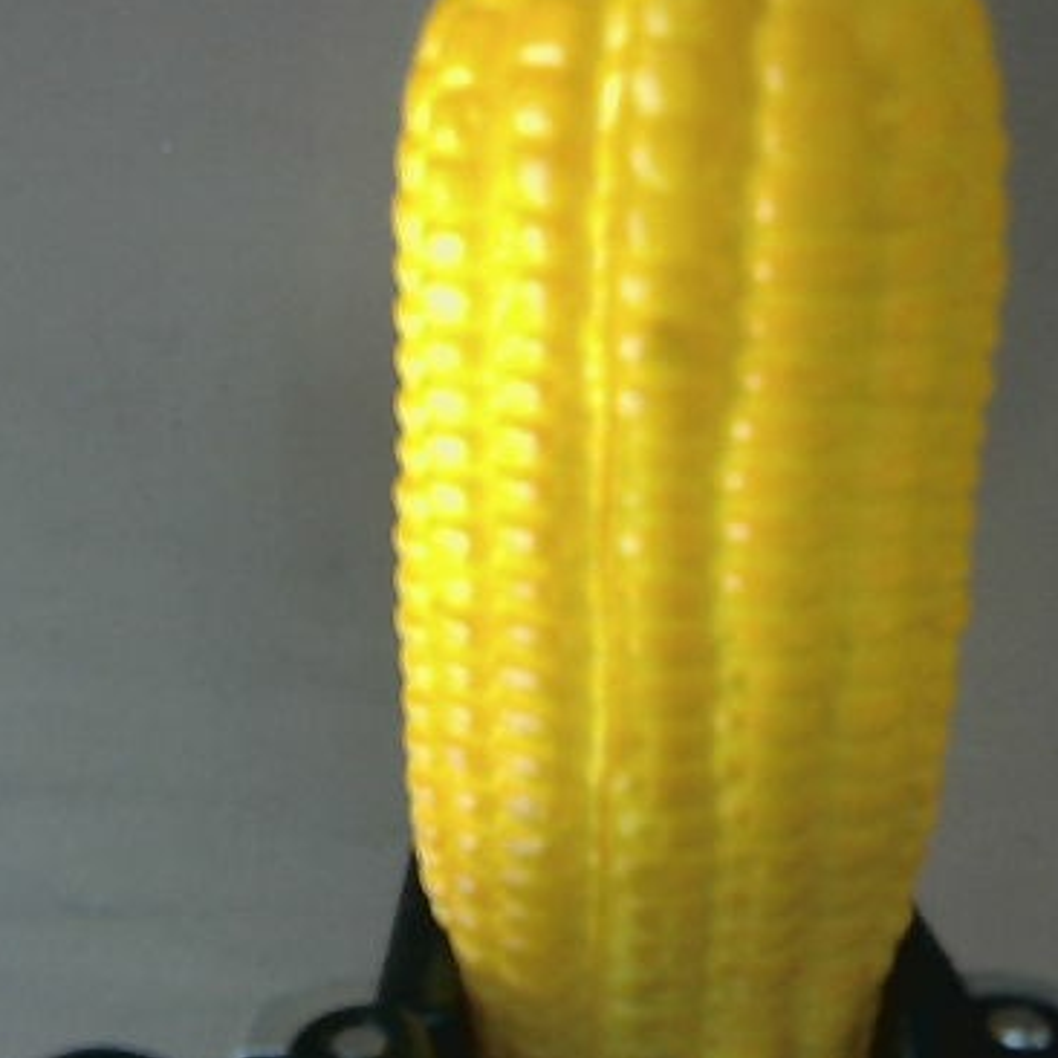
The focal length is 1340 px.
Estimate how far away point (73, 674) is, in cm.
19.2
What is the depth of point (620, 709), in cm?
10.5
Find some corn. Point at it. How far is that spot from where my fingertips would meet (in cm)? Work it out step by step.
Where the fingertips would meet: pixel (639, 915), depth ≈ 16.0 cm
Corn: pixel (698, 206), depth ≈ 9.4 cm
Ahead = object depth − fingertip depth = 9.4 − 16.0 = -6.6 cm
Right of the fingertips ≈ -0.1 cm
Down from the fingertips ≈ -7.4 cm
Straight-line distance = √(ahead² + right² + down²) = √((-6.6)² + (-0.1)² + (-7.4)²) = 9.9 cm
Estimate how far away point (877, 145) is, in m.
0.095
